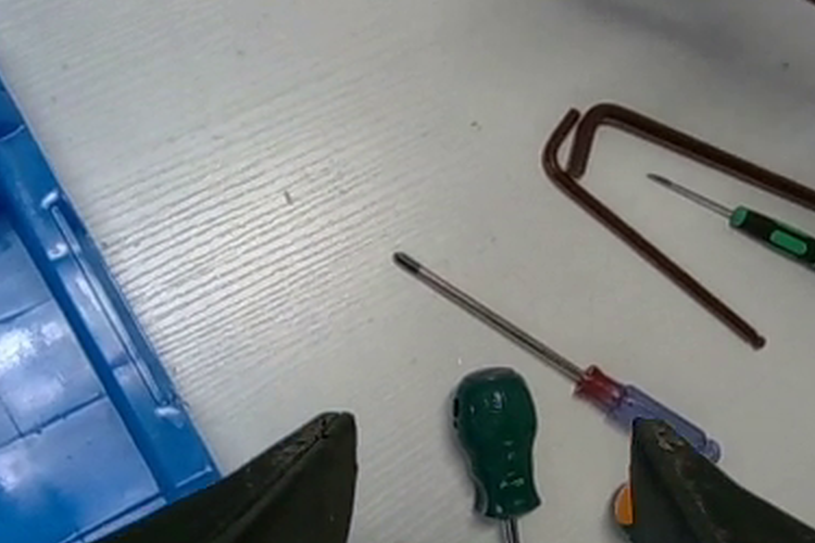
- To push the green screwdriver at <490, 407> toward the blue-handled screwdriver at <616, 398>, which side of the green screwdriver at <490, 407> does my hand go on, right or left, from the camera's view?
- Left.
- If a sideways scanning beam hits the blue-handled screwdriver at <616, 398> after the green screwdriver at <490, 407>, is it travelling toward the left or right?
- Right.
